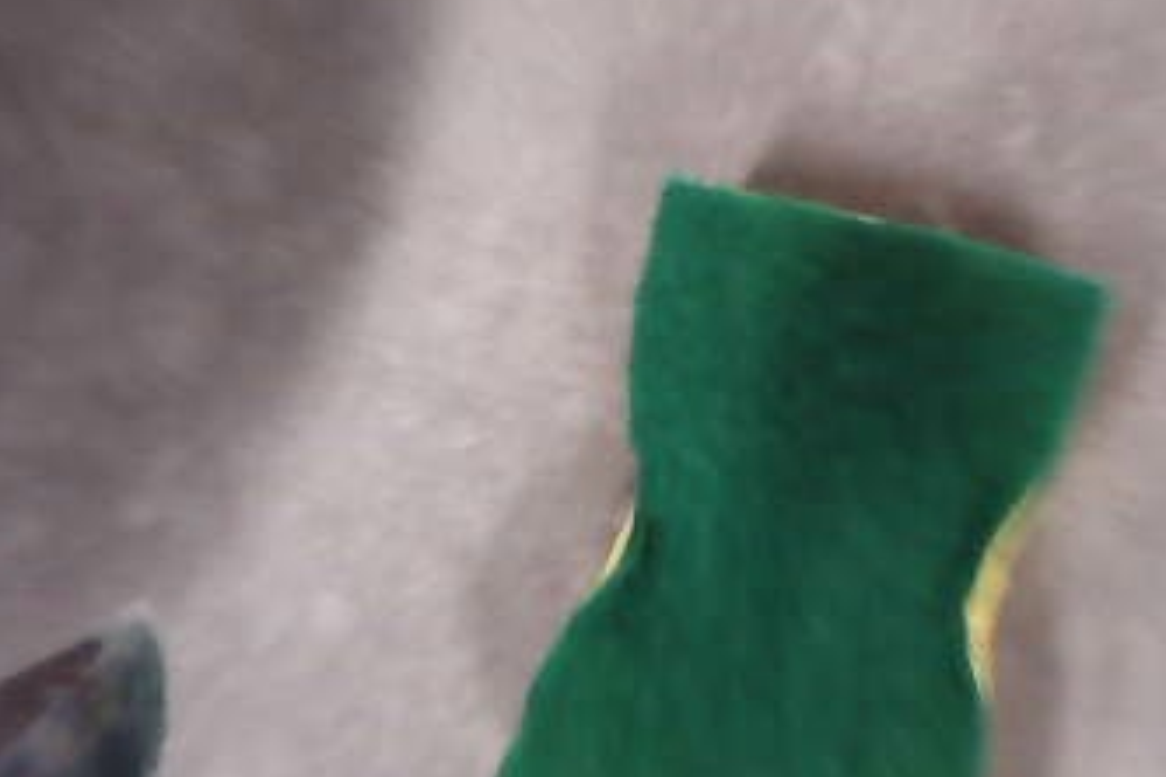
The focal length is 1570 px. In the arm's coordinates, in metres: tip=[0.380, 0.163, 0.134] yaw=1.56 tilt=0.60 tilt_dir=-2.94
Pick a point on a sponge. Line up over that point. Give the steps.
Sponge: at (754, 712)
Spot straight below the gripper: (799, 679)
Offset right in the image ≈ -0.007 m
Offset up in the image ≈ -0.004 m
Image right, in the arm's axes = (cos(yaw), sin(yaw)) = (cos(1.56), sin(1.56)) = (0.011, 1.000)
Image up, in the arm's axes = (-sin(yaw), cos(yaw)) = (-1.000, 0.011)
Move = offset right × image right + offset up × image up = -0.007 × (0.011, 1.000) + (-0.004) × (-1.000, 0.011) = (0.004, -0.007) m
New position = tip + move = (0.380, 0.163) + (0.004, -0.007) = (0.384, 0.156) m
Distance to move = √(0.004² + (-0.007)²) = 0.008 m
Lined up to begin with (within 0.02 m)? 0.008 < 0.02, so yes
